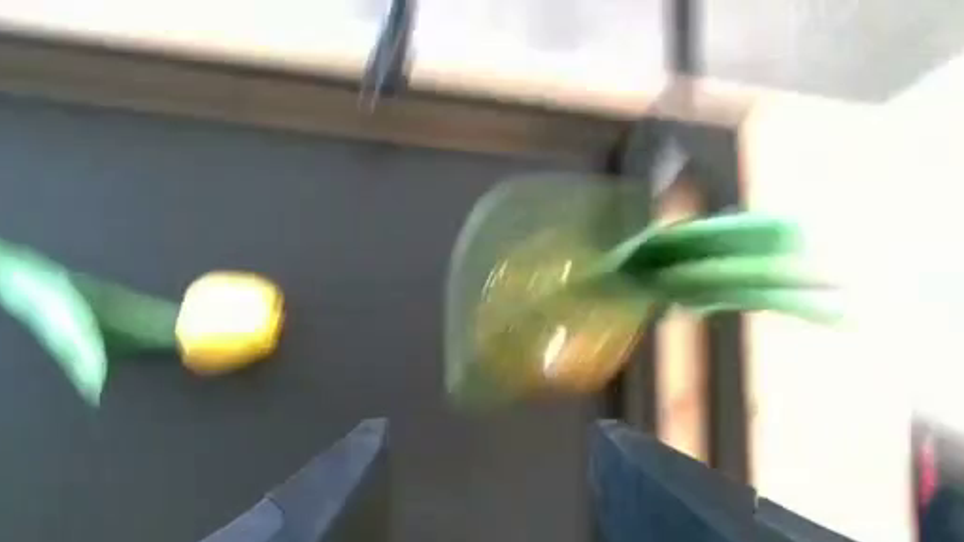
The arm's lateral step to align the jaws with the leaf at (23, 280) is 22.4 cm left.
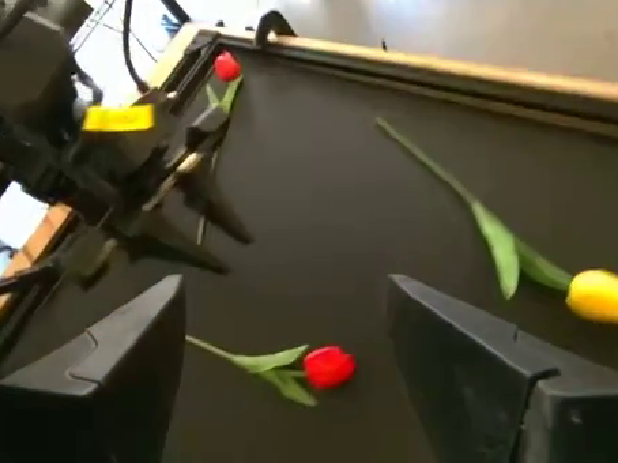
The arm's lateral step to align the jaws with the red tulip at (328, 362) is 6.1 cm right.
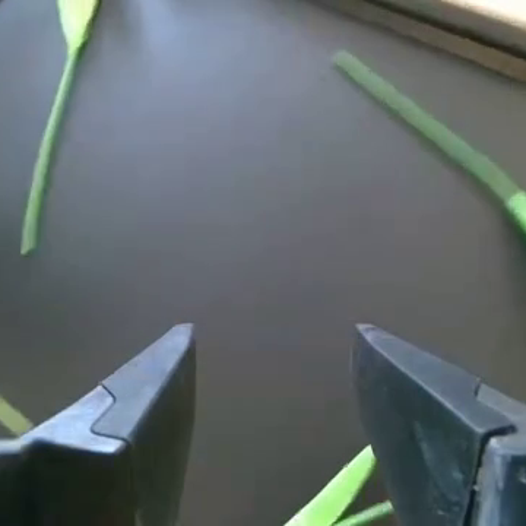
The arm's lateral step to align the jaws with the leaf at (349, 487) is 5.2 cm right.
